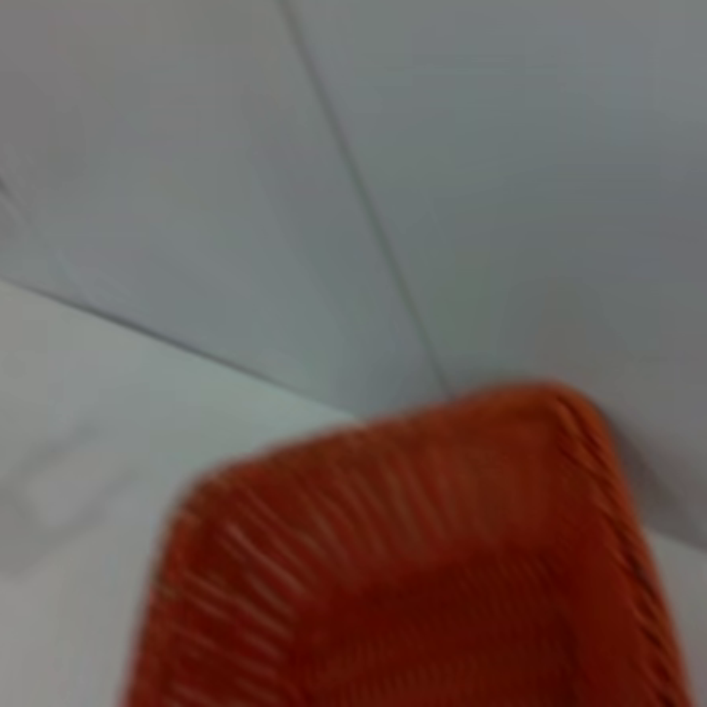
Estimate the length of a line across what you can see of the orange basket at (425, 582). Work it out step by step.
Real size: about 22.2 cm
Edge pixels: (163, 545), (647, 545)
Size in pixels = 647 - 163 = 484 px
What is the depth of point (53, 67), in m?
0.501
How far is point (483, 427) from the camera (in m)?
0.470
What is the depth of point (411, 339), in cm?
50.5
